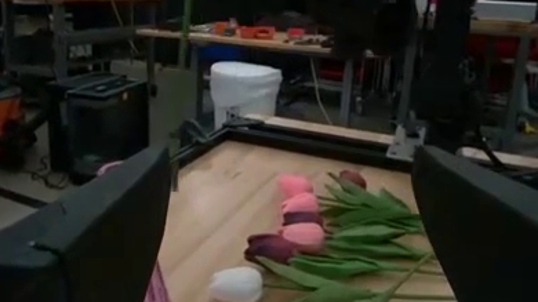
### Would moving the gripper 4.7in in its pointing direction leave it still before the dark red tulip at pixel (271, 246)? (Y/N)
Y

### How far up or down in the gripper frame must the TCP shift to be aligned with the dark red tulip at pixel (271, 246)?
down by 9.8in

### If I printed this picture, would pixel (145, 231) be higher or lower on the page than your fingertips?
lower

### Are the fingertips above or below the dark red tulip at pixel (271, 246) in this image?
above

